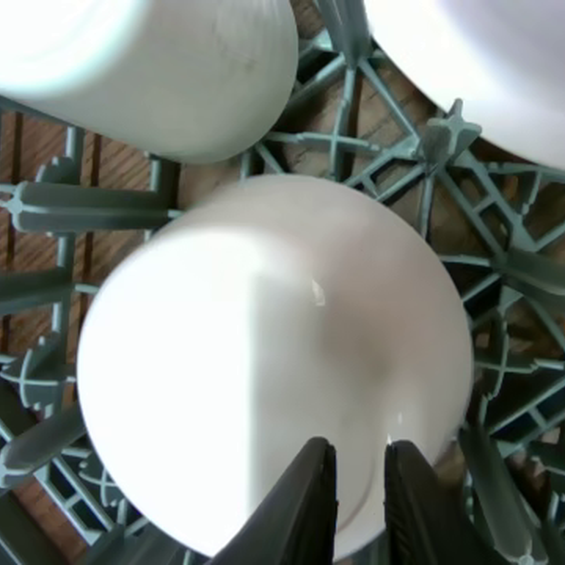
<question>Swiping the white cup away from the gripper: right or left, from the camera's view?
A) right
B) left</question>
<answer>B</answer>
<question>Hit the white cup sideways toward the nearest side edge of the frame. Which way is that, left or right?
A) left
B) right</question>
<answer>A</answer>
